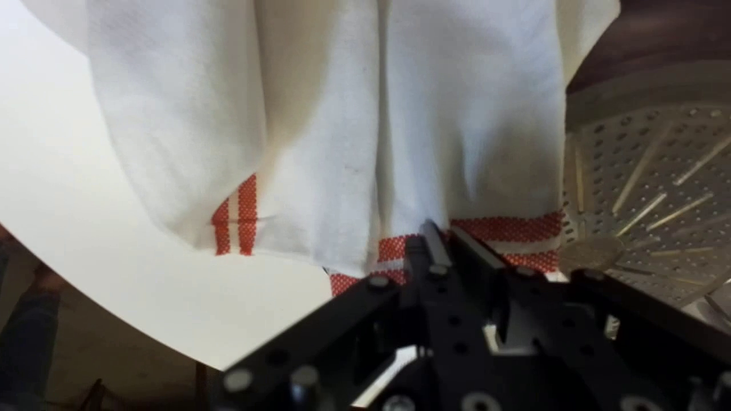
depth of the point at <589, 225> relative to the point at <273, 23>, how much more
Roughly 4.6 cm farther from the camera.
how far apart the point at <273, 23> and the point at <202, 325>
approx 25.8 cm
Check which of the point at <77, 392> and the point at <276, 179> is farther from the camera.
I think the point at <77, 392>.
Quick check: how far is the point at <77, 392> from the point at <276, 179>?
The distance is about 200.9 cm.
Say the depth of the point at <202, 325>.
Somewhere near 33.7 cm.
